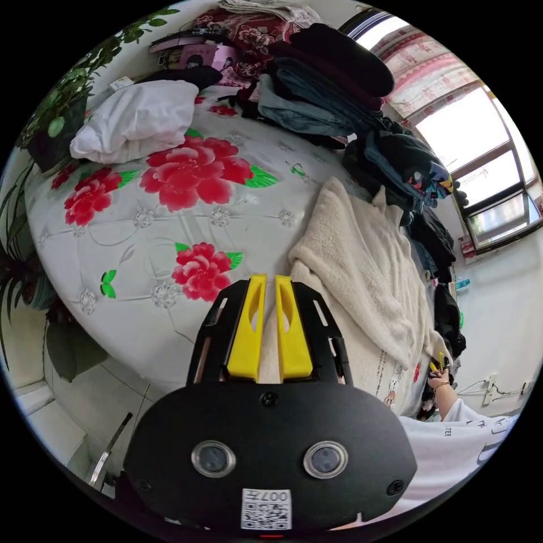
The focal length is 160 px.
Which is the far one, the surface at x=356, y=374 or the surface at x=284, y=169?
Looks like the surface at x=284, y=169.
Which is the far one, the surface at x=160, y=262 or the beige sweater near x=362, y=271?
Looks like the beige sweater near x=362, y=271.
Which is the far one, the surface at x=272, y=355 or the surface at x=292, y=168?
Looks like the surface at x=292, y=168.
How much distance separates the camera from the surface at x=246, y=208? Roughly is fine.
Maybe 0.24 m.
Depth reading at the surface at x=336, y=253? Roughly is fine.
Depth: 0.26 m.
